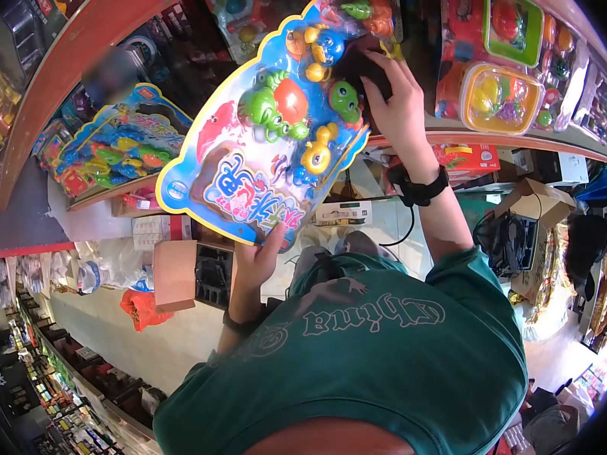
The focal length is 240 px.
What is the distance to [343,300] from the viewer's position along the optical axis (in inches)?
12.44

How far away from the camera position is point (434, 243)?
0.336 metres

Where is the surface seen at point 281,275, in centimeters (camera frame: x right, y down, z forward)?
(-13.8, 30.5, 145.7)

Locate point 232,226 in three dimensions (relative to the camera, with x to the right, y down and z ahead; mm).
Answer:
(-84, 0, 267)

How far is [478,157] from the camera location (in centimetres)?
58.3

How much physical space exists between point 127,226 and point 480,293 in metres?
1.514

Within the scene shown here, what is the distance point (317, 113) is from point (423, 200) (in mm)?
196

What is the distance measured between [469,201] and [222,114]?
1533 mm

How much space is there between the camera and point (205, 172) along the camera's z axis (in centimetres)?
20.7

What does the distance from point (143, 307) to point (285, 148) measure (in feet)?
6.069

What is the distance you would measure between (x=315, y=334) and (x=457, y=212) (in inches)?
10.46

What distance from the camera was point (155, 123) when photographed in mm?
302

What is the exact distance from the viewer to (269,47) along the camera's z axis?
0.628 feet

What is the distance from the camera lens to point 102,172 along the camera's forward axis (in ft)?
1.388

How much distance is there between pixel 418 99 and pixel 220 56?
0.477 meters

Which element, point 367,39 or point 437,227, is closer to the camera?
point 367,39

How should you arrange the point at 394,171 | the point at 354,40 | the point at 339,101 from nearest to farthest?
the point at 354,40 → the point at 339,101 → the point at 394,171

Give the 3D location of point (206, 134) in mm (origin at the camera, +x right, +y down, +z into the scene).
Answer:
(-88, -85, 189)

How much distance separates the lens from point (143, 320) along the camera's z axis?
58.12 inches

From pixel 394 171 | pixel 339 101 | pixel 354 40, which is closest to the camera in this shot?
pixel 354 40

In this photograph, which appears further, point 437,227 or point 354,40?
point 437,227

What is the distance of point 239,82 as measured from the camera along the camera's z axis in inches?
7.41
